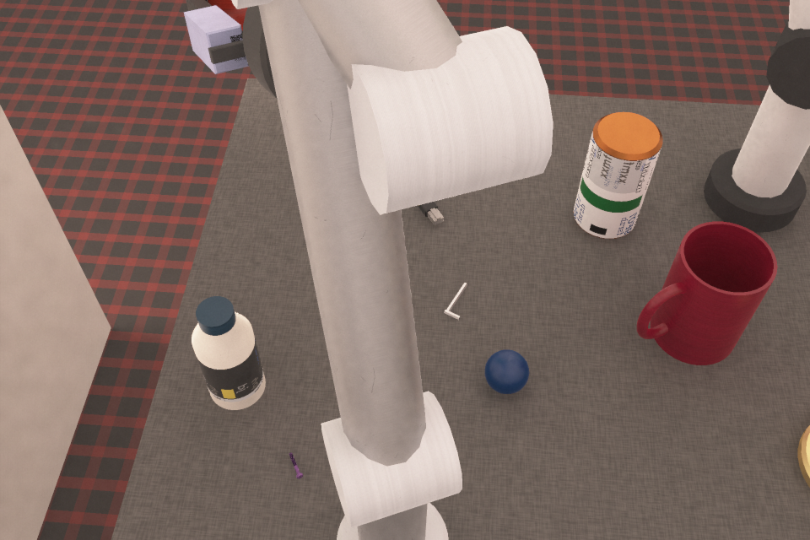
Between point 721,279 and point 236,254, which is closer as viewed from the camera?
point 721,279

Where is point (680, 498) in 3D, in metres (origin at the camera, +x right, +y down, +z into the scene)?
(0.230, 0.191, 0.698)

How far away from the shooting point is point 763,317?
31.88 inches

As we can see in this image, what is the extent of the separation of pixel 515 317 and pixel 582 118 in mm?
301

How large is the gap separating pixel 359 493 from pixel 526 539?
0.795 feet

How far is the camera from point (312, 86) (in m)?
0.356

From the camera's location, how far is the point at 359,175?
382 mm

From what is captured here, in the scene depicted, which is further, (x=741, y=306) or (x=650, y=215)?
(x=650, y=215)

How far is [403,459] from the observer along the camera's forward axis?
0.492 meters

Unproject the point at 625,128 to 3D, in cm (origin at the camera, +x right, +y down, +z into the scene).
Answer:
(21.0, -13.5, 79.5)

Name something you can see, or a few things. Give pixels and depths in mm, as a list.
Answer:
- bottle (228,354): 681 mm
- plug (431,213): 879 mm

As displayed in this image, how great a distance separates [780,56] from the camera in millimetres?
727

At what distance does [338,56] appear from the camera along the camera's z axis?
0.338 metres

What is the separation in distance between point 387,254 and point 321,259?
1.31 inches

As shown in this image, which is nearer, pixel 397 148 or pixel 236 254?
pixel 397 148

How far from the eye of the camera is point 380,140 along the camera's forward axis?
0.321m

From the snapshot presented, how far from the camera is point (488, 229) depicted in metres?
0.878

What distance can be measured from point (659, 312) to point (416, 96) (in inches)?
20.33
